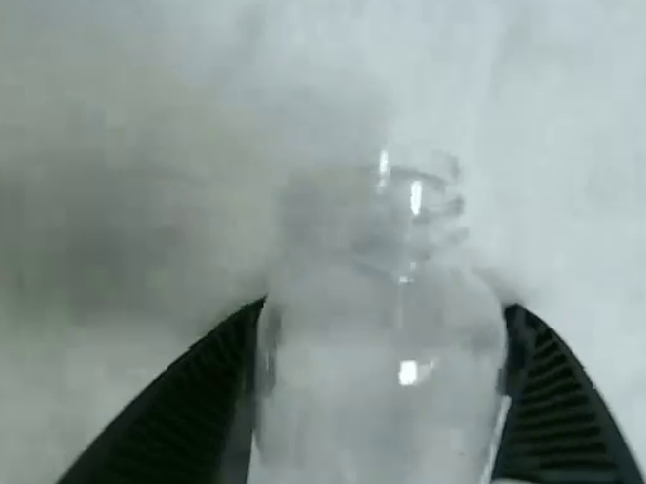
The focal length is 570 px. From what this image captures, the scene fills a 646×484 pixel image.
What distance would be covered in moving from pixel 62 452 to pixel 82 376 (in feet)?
0.08

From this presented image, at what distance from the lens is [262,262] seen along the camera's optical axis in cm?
11.6

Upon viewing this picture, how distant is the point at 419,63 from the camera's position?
9.9 centimetres

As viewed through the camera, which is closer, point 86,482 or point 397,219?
point 86,482

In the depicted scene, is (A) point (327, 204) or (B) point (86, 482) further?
(A) point (327, 204)

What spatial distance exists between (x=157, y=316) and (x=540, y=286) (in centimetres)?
7.9

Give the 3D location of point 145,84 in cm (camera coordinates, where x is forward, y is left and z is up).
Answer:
(10.2, 3.1, 2.8)

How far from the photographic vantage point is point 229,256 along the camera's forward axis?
0.379 feet

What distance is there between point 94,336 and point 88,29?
0.207ft

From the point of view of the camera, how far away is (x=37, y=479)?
0.14 metres

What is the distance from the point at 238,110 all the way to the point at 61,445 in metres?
0.09

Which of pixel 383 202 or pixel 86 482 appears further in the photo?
pixel 383 202

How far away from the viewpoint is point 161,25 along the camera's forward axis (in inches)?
3.86

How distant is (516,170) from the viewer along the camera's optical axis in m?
0.10

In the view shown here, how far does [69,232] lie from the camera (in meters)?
0.12

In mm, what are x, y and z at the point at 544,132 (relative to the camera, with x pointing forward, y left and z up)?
(102, -39, 19)

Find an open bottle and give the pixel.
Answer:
(380, 383)

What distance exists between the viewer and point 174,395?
0.329 feet
